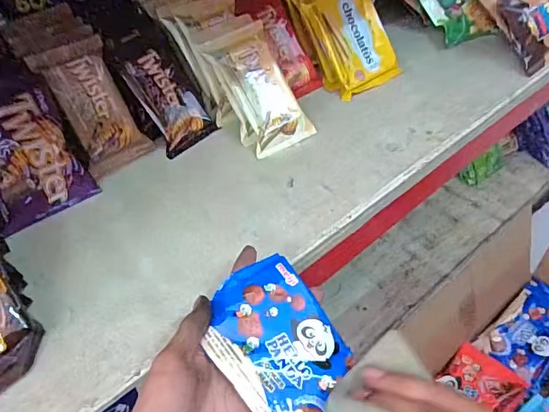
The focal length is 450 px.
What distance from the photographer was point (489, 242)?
60.3cm

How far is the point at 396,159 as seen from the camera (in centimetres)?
49.6

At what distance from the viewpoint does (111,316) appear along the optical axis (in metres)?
0.396

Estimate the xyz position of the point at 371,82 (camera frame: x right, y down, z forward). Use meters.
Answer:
(0.124, -0.159, 0.585)

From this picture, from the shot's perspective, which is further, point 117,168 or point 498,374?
point 498,374

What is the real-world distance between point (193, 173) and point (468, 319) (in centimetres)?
41.6

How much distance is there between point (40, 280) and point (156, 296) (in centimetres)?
12.0

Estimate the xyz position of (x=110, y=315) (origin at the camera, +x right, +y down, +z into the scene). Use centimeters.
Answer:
(-14.3, 9.5, 39.7)

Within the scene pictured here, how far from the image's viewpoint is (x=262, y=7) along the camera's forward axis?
564mm

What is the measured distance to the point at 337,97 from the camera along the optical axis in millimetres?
578

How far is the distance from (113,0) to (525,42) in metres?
0.508

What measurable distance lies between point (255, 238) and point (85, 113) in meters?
0.238

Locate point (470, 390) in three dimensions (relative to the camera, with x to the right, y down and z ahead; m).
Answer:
(0.244, 0.229, 0.565)

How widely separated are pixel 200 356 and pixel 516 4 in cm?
54.5

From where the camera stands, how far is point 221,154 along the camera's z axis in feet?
1.731

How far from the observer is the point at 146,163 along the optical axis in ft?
1.738

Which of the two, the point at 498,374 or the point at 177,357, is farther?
the point at 498,374

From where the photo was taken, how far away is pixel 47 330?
1.269 ft

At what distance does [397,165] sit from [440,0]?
290 mm

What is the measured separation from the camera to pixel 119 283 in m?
0.423

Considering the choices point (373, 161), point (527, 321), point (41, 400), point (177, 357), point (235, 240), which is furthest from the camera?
point (527, 321)

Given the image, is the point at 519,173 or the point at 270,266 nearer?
the point at 270,266

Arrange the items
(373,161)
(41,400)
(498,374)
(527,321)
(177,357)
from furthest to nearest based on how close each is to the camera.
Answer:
(527,321) → (498,374) → (373,161) → (41,400) → (177,357)
